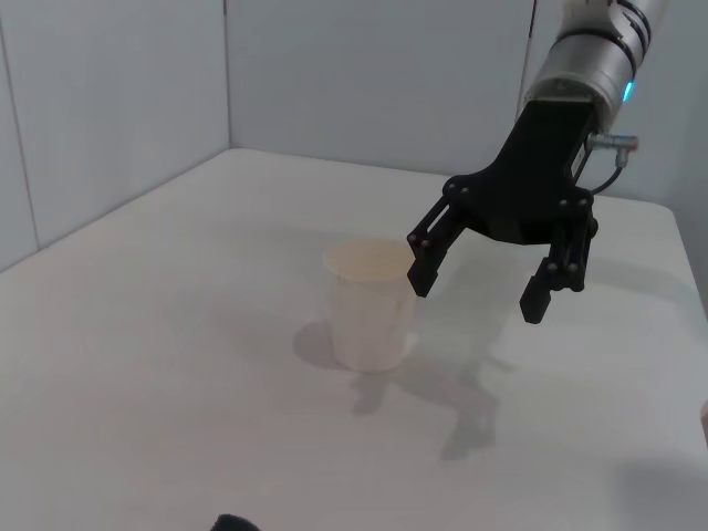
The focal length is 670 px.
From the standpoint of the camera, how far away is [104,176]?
2.312 ft

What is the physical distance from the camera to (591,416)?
45.6 centimetres

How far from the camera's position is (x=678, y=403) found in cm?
47.6

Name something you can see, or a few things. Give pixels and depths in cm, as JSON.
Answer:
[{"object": "pale cup", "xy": [370, 304], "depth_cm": 45.2}]

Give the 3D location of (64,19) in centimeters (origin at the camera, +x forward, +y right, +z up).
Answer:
(61.4, -25.4, 22.5)

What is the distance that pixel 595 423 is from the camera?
1.476ft

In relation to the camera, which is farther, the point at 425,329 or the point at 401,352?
the point at 425,329

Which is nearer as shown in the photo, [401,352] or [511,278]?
[401,352]

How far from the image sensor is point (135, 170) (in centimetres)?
75.5

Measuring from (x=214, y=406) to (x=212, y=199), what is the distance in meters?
0.379

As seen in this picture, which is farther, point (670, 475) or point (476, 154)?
point (476, 154)

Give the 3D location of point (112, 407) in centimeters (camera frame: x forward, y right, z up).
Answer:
(43.6, -15.0, -9.0)

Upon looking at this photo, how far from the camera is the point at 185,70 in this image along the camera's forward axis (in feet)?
2.679

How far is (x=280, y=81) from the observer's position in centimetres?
90.2

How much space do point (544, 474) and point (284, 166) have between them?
1.961 feet

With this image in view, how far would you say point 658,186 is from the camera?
84.1cm

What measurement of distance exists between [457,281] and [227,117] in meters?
0.467

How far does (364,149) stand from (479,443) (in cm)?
56.2
